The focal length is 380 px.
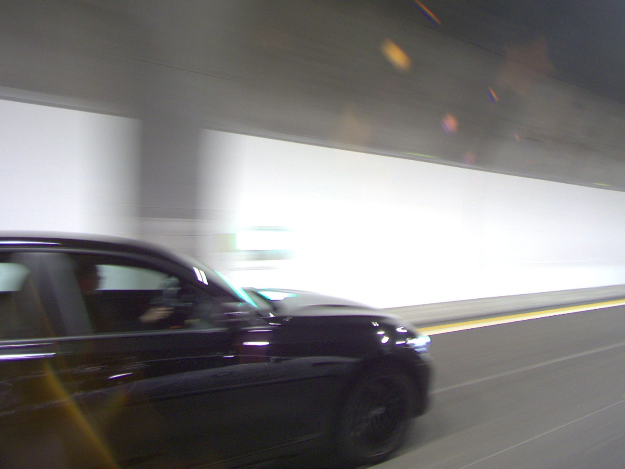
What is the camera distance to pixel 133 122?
5592mm

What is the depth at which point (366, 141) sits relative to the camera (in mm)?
7461

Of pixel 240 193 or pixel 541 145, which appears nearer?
pixel 240 193

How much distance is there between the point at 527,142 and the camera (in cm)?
955

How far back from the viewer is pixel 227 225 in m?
6.47

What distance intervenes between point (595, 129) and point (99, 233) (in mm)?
12121

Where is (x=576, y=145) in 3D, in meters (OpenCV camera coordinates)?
(7.29, -2.36, 10.44)

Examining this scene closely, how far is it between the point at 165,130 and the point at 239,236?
1943 millimetres

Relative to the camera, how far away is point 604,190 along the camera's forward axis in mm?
12089

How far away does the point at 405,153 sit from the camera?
7959 millimetres

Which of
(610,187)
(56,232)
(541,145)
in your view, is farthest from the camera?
(610,187)

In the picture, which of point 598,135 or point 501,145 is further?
point 598,135

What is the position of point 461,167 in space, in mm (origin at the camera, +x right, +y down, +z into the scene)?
(3447, -1475, 8815)

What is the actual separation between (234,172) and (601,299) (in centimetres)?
912

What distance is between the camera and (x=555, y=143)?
1000cm

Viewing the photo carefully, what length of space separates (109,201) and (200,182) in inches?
51.8

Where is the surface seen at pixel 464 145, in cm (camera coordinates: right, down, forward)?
(345, -193, 864)

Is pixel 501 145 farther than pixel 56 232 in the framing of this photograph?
Yes

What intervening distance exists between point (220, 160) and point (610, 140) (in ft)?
37.0

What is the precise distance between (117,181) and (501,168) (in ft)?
28.0

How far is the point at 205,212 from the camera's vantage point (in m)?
6.29

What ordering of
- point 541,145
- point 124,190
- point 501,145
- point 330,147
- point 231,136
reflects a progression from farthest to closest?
point 541,145 > point 501,145 > point 330,147 > point 231,136 > point 124,190

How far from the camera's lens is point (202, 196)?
20.5 feet
